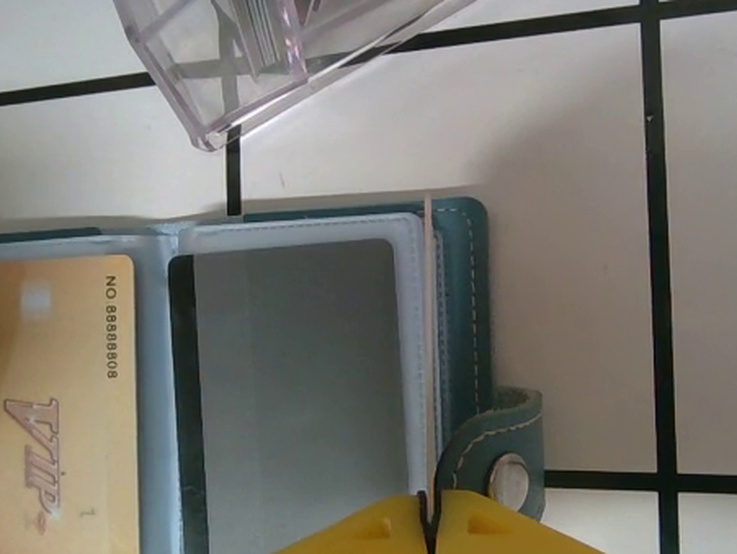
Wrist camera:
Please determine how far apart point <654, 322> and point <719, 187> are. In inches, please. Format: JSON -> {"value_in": 1.2}
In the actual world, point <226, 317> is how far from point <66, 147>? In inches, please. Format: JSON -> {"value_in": 2.9}
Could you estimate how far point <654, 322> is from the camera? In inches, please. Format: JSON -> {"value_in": 5.2}
